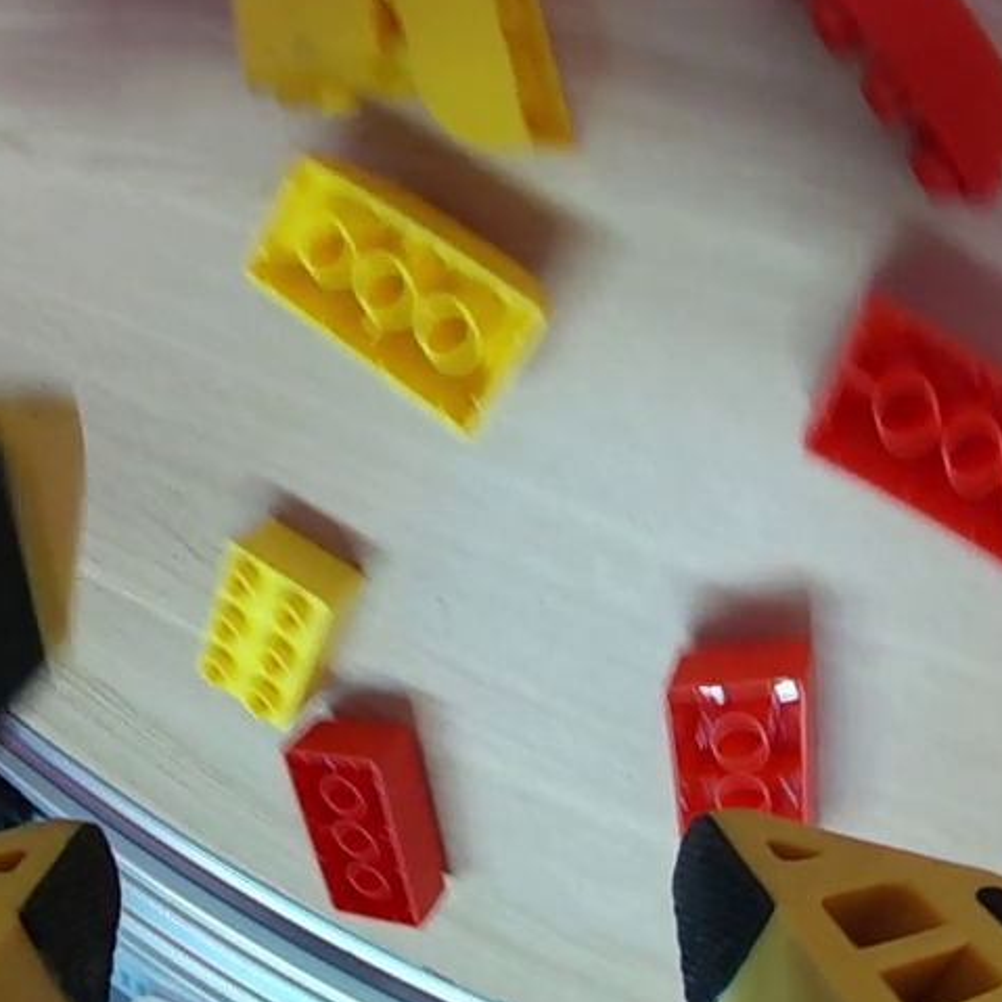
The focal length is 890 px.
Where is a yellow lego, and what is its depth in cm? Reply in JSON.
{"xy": [440, 310], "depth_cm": 17.9}
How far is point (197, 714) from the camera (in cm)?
28.0
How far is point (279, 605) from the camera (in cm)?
22.0
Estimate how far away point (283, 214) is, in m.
0.19
